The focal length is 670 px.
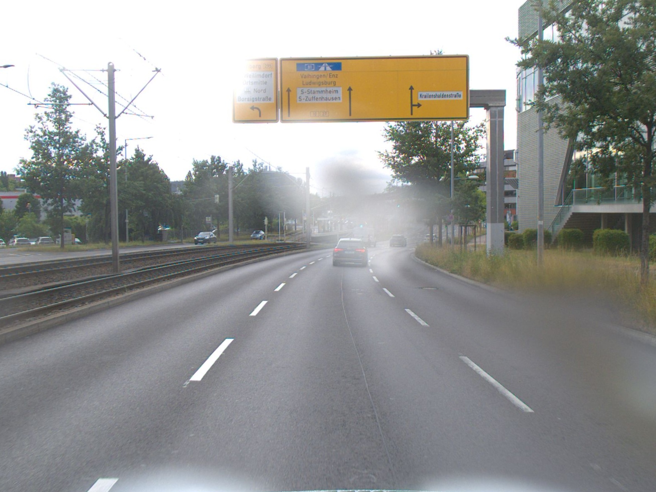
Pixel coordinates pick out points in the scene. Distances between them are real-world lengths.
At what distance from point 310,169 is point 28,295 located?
5093 cm

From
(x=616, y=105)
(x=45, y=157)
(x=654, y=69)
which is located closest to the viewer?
(x=616, y=105)

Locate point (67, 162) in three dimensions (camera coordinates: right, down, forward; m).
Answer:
(-21.62, -6.64, 56.27)

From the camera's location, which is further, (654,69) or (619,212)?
(619,212)

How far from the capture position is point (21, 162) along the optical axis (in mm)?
57473

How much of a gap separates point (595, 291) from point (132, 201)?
61483 mm

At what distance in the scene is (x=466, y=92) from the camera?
92.7 ft

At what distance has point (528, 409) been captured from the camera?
6.35 m

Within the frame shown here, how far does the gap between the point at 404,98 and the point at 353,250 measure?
8.49 m

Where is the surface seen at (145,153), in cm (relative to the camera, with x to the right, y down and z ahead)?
(-2117, -1020, 7839)

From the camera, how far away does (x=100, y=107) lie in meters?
25.9

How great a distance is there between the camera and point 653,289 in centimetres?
1374

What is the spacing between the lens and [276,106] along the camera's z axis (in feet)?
94.0

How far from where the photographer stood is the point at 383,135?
162ft

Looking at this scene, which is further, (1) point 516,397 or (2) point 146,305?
(2) point 146,305

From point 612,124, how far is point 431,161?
3268 cm

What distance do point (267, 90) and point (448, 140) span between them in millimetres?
21127

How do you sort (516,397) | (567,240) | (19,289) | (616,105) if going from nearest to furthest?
(516,397)
(616,105)
(19,289)
(567,240)

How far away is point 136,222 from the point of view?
7794 cm

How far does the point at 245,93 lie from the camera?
28.6 metres

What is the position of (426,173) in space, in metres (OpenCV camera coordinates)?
(7.37, -5.18, 50.32)

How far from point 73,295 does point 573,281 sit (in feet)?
41.6

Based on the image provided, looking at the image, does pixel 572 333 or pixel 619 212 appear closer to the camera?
pixel 572 333
